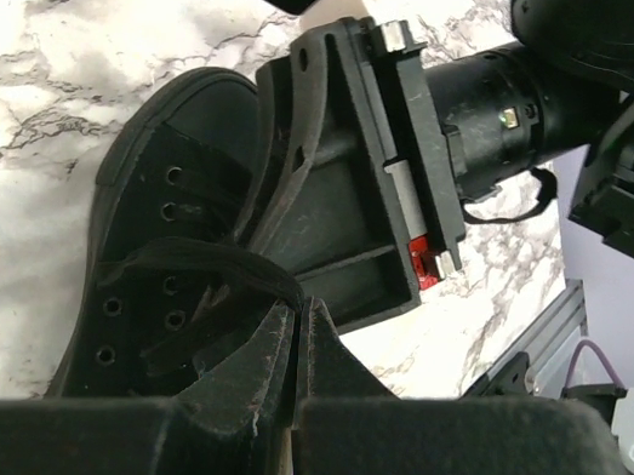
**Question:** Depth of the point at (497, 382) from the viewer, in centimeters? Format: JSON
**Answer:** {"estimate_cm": 56.9}

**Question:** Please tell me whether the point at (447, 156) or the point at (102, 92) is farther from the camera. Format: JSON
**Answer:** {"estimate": "point at (102, 92)"}

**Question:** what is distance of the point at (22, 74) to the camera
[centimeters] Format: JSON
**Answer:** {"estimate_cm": 23.2}

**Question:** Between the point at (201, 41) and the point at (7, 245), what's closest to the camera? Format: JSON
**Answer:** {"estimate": "point at (7, 245)"}

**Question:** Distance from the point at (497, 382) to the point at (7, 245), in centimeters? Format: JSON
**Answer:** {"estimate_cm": 50.1}

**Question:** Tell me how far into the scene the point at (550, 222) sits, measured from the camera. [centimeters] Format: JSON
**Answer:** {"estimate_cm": 69.5}

